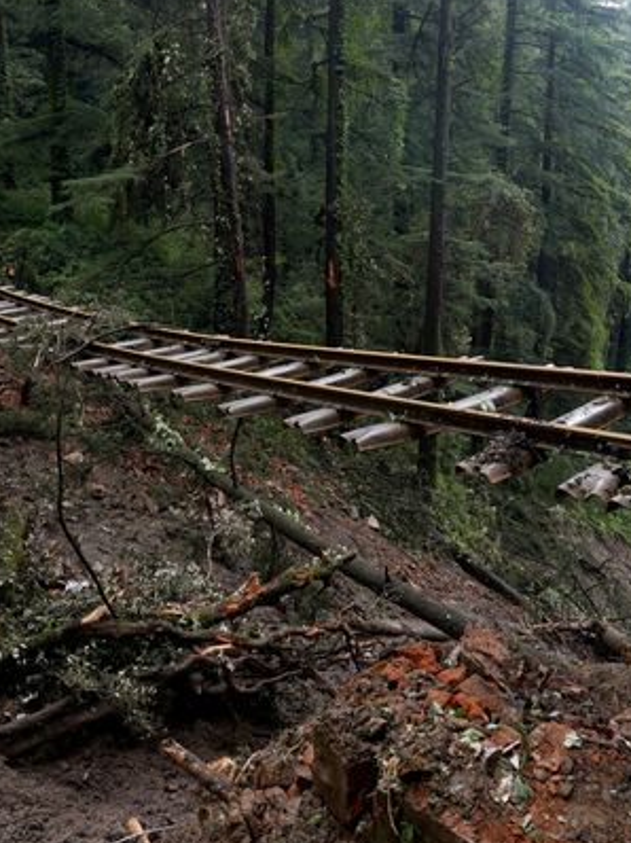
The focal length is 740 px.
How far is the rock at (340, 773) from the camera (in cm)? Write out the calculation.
Edges: (344, 729), (344, 826)
Real size ≈ 37.2 cm
Size in the image = 826 − 729 = 97 px
Depth = focal length × real size / size in the image = 740 × 37.2 / 97 = 283.8 cm
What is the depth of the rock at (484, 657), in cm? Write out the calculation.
Edges: (464, 634), (510, 685)
Real size ≈ 35.0 cm
Size in the image = √((510 − 464)² + (685 − 634)²) = 69 px
Depth = focal length × real size / size in the image = 740 × 35.0 / 69 = 375.4 cm
